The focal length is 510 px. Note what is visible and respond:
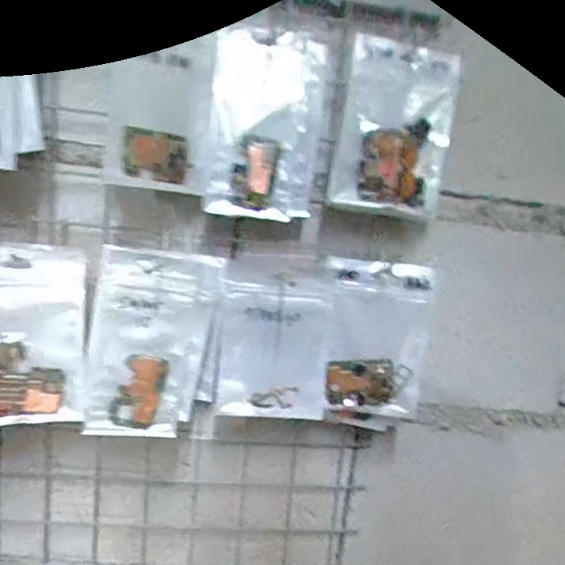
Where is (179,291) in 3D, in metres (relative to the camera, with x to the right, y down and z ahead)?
(-0.091, 0.008, 0.456)

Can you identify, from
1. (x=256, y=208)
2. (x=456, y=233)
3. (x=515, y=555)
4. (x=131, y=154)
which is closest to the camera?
(x=131, y=154)

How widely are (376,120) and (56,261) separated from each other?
0.308 m

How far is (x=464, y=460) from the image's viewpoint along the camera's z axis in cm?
60.8

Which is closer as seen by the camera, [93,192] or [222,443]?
[93,192]

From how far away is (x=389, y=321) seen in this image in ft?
1.639

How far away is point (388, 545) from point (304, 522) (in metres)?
0.107

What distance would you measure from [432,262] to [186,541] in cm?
42.7

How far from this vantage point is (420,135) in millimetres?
473

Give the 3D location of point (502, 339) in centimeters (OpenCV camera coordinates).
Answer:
(25.3, 6.6, 59.2)

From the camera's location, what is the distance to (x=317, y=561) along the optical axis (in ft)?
2.037

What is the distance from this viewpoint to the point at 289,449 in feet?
1.942

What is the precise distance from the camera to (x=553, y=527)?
65.2 cm

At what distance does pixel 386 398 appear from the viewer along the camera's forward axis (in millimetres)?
511

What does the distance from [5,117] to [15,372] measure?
8.50 inches

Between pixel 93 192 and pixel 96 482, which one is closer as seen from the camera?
pixel 93 192

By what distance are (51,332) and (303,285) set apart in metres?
0.230

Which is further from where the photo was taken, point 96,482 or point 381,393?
point 96,482

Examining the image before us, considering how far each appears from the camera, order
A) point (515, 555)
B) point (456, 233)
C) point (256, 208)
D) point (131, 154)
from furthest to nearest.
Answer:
1. point (515, 555)
2. point (456, 233)
3. point (256, 208)
4. point (131, 154)

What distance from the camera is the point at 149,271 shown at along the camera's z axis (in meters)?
0.447

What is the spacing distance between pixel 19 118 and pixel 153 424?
29.1cm

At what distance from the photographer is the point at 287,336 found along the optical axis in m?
0.503

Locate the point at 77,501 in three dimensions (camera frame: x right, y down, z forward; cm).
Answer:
(-23.2, 24.8, 58.0)
